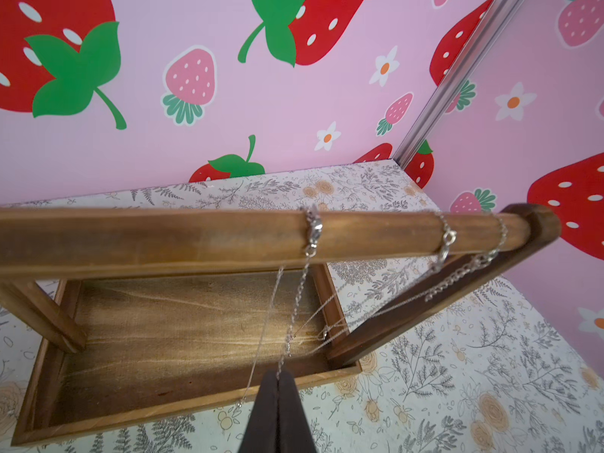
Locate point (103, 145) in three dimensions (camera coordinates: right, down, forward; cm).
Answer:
(-26.6, -10.1, 32.3)

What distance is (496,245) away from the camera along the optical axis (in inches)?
4.69

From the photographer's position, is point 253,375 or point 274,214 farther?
point 253,375

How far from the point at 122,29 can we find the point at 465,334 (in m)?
0.566

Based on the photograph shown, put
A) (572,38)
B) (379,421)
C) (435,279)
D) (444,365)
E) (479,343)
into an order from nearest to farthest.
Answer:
1. (435,279)
2. (379,421)
3. (444,365)
4. (479,343)
5. (572,38)

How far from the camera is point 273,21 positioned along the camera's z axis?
0.331 m

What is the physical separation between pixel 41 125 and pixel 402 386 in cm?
51.4

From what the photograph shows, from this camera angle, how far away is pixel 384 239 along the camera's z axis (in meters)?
0.095

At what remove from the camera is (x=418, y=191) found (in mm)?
600

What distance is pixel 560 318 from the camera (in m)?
0.511

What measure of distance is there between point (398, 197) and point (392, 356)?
326 mm

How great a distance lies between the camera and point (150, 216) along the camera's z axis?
0.065 m

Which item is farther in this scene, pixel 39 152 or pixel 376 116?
pixel 376 116

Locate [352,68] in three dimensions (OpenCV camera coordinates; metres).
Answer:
(0.082, -0.247, 0.441)

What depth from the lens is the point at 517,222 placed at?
12.5cm

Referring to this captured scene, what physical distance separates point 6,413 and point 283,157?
1.512 ft

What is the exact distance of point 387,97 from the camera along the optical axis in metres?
0.529

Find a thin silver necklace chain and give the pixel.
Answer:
(297, 298)
